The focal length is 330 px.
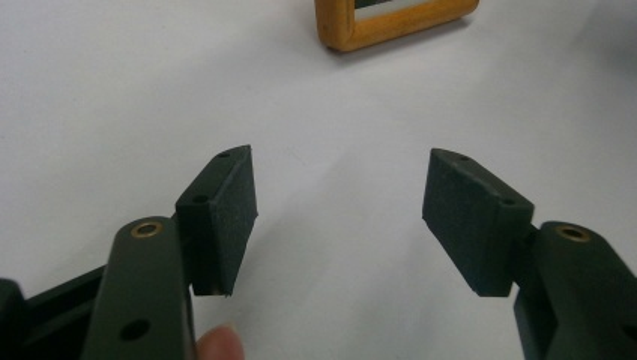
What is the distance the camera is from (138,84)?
156mm

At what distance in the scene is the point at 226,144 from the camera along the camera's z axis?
0.147 m

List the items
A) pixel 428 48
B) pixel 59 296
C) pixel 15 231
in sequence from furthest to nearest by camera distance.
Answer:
1. pixel 428 48
2. pixel 15 231
3. pixel 59 296

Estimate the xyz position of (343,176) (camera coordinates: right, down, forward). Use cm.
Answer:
(1.1, -0.2, 14.8)

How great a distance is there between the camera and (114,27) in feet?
0.568

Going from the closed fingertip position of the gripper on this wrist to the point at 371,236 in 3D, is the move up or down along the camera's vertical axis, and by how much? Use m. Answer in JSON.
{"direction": "down", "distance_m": 0.028}

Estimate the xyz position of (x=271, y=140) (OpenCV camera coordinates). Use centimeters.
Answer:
(-2.2, -1.9, 15.2)

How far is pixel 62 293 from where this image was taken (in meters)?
0.063

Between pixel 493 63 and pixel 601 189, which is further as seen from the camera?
pixel 493 63

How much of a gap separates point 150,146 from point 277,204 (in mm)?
61

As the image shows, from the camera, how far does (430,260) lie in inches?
5.27

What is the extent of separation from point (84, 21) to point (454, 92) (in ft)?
0.681

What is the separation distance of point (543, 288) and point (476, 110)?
14.7 centimetres

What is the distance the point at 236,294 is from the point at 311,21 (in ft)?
0.545

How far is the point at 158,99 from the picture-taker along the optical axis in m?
0.153

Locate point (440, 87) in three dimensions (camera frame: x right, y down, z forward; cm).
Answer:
(7.2, -5.5, 19.1)

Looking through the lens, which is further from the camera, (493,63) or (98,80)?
(493,63)

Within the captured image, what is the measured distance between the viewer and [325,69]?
0.183 m

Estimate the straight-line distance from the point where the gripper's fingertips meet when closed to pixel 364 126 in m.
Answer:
0.065

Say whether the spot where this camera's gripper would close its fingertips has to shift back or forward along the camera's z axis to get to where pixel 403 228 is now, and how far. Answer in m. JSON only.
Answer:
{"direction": "forward", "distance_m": 0.032}

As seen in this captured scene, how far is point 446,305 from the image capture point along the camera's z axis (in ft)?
0.411

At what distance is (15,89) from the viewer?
0.472ft

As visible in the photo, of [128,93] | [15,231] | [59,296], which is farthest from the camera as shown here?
[128,93]

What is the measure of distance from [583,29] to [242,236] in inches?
11.98

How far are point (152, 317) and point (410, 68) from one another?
0.189 m

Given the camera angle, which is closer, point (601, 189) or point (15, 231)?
point (15, 231)

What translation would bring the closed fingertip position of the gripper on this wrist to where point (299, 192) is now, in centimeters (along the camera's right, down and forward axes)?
(-1.3, 1.0, 3.3)
